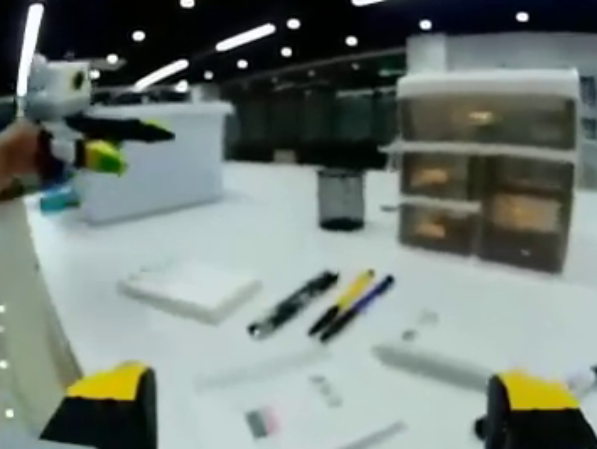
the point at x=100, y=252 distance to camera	20 in
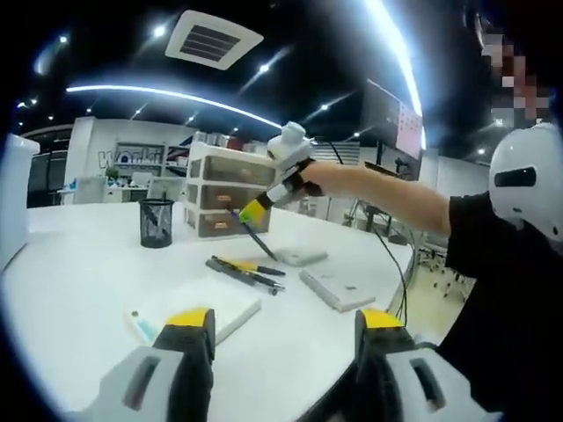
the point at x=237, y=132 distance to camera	208 in
